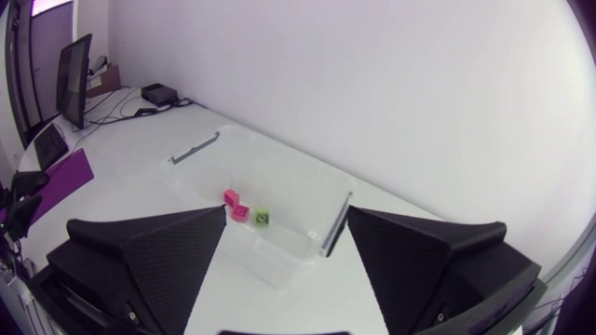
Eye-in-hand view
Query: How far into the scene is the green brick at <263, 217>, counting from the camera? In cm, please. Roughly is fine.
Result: 43
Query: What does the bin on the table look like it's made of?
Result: Plastic
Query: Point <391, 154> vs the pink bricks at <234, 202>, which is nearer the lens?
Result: pink bricks at <234, 202>
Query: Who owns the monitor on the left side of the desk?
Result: Can't tell from the photo.
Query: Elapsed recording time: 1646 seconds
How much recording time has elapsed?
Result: 1646 seconds
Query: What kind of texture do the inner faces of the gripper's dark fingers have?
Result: They have a fine, ribbed or grid-like texture.
